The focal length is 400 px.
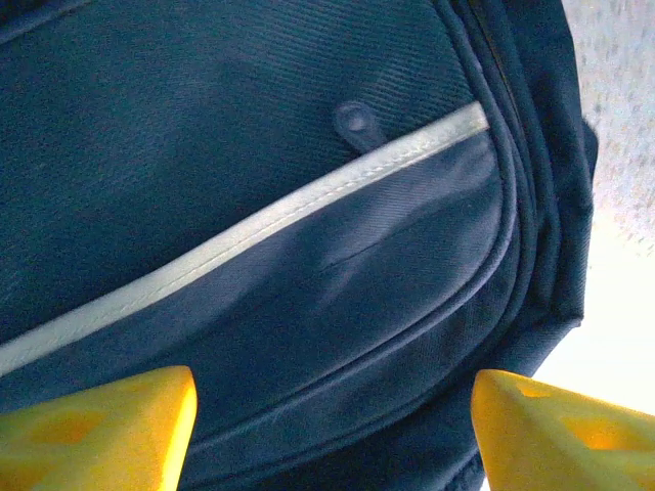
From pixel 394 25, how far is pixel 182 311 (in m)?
0.125

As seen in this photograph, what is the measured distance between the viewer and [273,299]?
139 millimetres

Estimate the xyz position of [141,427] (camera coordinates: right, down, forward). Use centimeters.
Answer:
(-3.3, 3.2, 7.0)

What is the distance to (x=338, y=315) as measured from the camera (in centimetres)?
13.9

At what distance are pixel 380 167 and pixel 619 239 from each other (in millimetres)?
163

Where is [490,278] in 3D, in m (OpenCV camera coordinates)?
(0.062, 0.013, 0.151)

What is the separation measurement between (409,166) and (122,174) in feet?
0.326

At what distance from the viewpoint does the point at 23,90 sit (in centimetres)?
13.7

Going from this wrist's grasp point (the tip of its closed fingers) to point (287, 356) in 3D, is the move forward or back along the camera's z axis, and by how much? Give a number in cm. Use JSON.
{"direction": "forward", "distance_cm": 4.5}

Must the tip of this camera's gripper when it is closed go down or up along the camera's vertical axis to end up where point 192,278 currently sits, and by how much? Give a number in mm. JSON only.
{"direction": "up", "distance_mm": 23}

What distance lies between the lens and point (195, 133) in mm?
139

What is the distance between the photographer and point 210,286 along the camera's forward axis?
135 millimetres

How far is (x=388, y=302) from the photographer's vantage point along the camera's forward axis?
0.460 feet

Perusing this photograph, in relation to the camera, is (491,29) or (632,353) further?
(632,353)

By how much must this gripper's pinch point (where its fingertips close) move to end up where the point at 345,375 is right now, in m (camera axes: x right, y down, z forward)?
(0.005, 0.011, 0.046)

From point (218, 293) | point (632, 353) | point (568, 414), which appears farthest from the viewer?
point (632, 353)

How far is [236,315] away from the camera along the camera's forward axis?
139 mm

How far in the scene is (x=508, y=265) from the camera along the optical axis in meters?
0.152

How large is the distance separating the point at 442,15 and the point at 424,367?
0.130m

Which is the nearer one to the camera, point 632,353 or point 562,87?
point 562,87

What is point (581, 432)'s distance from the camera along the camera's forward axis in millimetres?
69

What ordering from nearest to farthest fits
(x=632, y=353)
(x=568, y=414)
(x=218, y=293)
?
(x=568, y=414)
(x=218, y=293)
(x=632, y=353)

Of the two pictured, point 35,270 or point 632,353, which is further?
point 632,353

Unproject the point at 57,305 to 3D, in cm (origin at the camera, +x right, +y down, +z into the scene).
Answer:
(-9.4, 2.1, 13.8)

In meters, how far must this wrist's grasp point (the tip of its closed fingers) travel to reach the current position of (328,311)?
0.047

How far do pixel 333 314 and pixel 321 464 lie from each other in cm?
6.5

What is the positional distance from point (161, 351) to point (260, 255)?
48 mm
